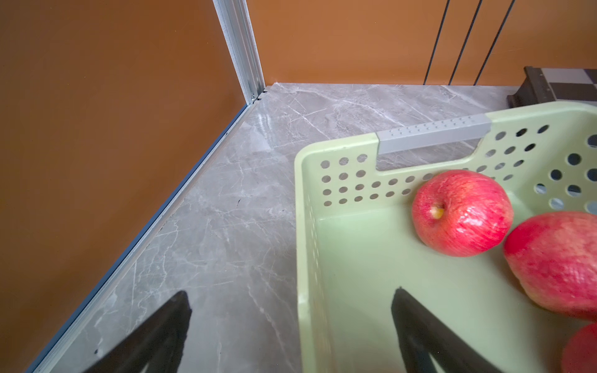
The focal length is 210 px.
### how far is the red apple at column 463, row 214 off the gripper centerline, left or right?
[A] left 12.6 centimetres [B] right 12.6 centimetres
B

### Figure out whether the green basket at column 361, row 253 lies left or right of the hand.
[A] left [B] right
B

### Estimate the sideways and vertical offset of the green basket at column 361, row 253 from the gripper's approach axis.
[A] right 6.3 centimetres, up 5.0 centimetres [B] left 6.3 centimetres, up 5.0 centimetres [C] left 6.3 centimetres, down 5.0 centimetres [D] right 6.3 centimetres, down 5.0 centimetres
D

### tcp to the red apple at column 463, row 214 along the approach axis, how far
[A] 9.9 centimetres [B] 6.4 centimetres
B

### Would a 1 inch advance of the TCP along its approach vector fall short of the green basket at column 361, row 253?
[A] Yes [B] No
A

